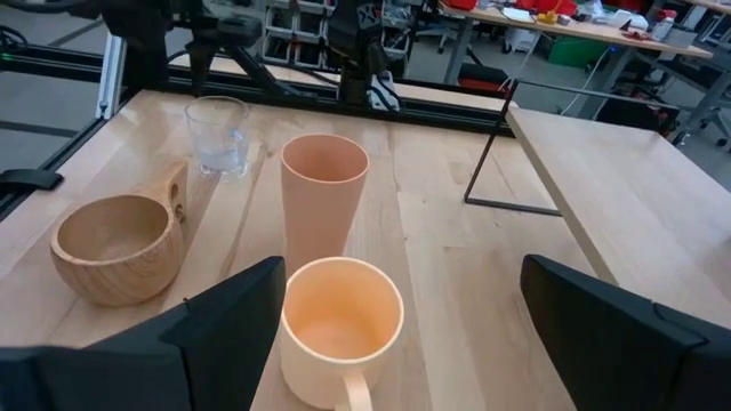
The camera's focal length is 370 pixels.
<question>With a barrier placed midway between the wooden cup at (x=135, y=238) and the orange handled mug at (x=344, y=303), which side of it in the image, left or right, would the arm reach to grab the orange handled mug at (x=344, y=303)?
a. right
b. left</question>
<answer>a</answer>
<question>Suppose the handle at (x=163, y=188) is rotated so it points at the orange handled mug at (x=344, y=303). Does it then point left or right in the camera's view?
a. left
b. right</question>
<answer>b</answer>
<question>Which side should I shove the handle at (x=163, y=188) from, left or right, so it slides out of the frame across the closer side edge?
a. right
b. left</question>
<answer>a</answer>
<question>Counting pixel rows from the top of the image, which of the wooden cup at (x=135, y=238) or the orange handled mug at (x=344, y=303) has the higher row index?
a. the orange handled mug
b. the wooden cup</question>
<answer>a</answer>
